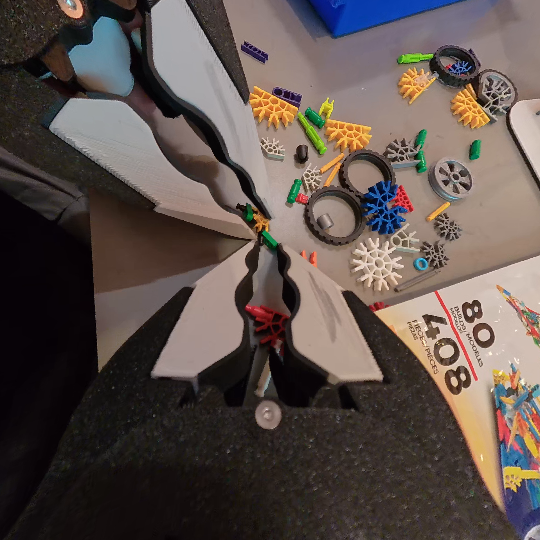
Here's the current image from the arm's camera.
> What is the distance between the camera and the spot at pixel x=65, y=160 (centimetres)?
~8.1 cm
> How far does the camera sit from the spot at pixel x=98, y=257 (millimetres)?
~136 mm
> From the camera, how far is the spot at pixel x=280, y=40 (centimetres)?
~19.6 cm
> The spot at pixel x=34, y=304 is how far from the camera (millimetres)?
~122 mm
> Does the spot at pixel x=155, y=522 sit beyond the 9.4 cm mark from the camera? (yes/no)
no
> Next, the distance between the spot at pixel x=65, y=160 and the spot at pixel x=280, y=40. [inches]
~8.4 in
